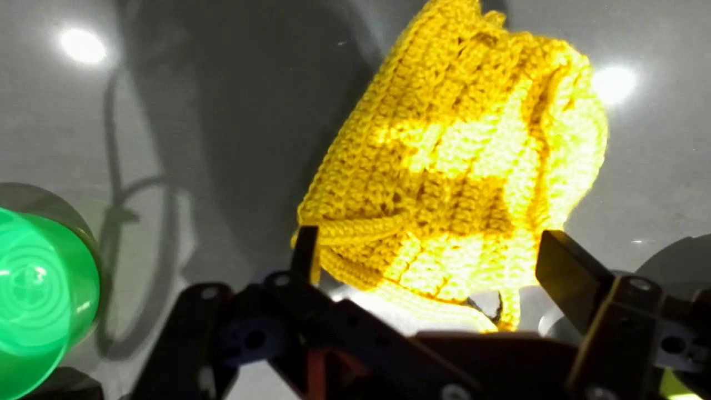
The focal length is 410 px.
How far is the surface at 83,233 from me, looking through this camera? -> Estimated at 28.1 centimetres.
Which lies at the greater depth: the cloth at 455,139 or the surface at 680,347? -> The cloth at 455,139, I'd say.
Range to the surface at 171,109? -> Approximately 27.8 centimetres.
